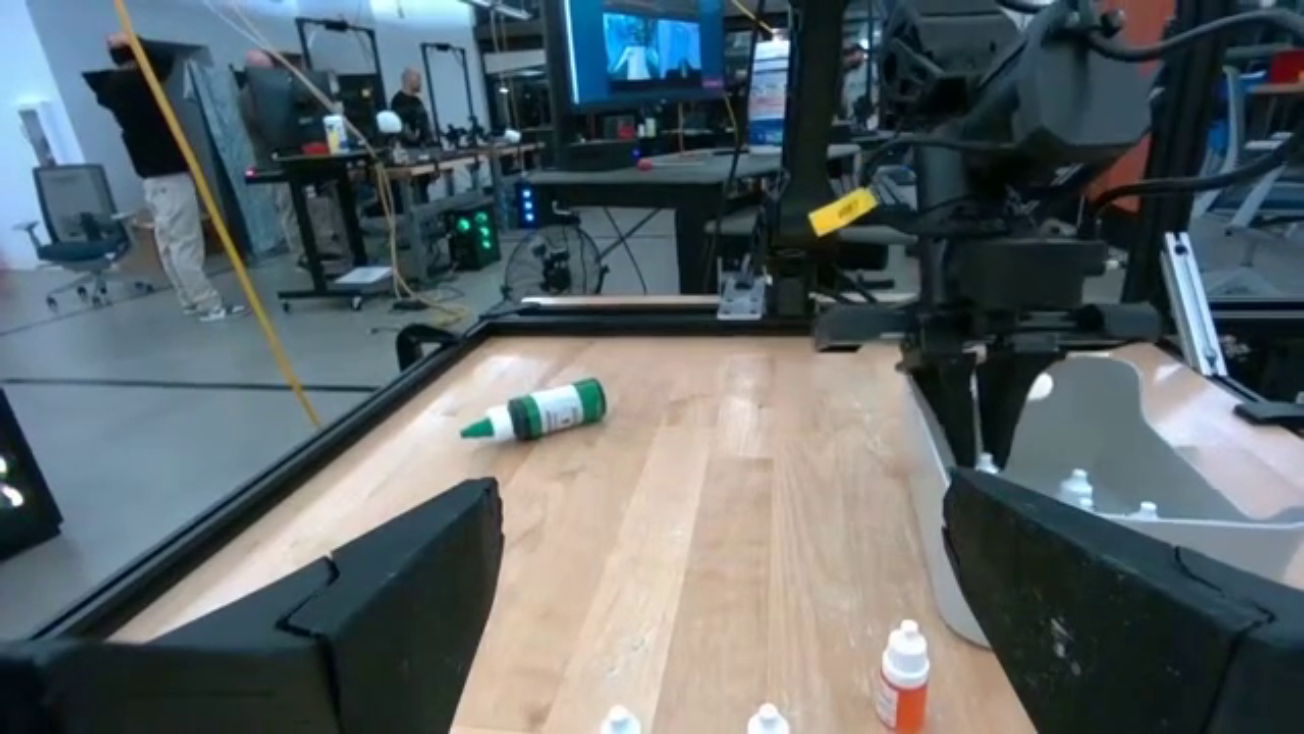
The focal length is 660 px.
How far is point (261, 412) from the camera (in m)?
2.805
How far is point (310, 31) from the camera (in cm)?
441.8
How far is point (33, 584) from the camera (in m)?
1.786
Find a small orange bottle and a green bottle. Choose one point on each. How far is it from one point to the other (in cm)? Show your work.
Small orange bottle: at (903, 675), depth ≈ 26.0 cm
Green bottle: at (559, 408), depth ≈ 54.4 cm
Difference across the image ≈ 20.1 cm
Depth difference = 54.4 - 26.0 = 28.4 cm
Straight-line distance = √(difference across the image² + depth difference²) = √(20.1² + 28.4²) = 34.8 cm
